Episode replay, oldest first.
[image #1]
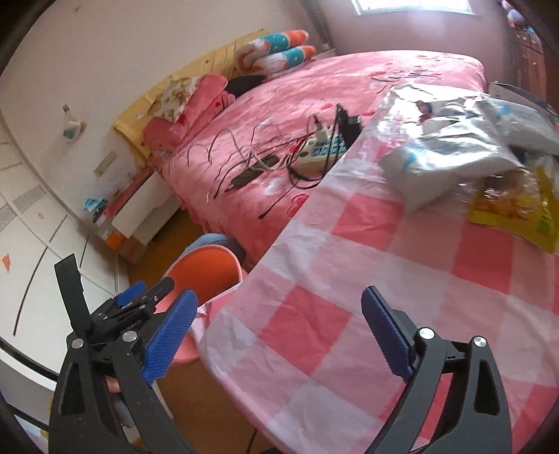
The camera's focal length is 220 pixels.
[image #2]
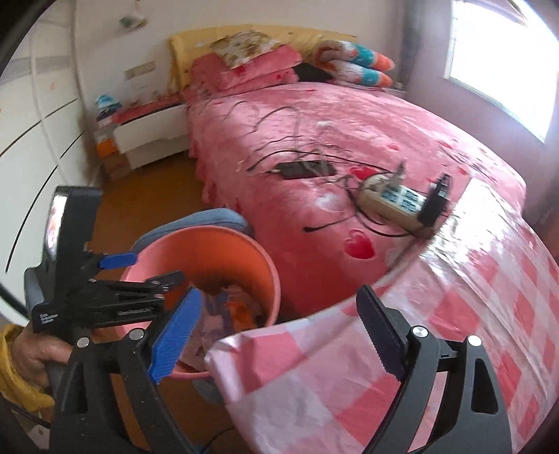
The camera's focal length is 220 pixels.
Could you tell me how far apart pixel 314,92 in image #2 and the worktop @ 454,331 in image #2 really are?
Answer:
55.1 inches
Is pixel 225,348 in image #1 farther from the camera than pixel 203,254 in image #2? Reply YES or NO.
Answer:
NO
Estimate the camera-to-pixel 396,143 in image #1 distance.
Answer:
9.1 inches
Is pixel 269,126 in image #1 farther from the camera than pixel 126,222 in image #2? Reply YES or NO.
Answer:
NO
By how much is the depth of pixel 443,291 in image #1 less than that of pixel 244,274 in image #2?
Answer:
8.6 inches
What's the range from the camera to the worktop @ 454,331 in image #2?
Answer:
5.1 inches
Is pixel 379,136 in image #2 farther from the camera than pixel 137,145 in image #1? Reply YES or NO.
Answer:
NO
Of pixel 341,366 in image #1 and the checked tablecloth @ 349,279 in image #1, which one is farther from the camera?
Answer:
The checked tablecloth @ 349,279 in image #1
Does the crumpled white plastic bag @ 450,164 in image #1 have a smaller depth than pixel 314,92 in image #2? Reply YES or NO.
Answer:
YES
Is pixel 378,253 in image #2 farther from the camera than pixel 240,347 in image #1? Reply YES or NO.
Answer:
YES
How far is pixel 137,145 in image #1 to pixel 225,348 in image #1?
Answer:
74.8 inches
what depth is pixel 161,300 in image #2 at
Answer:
5.8 inches
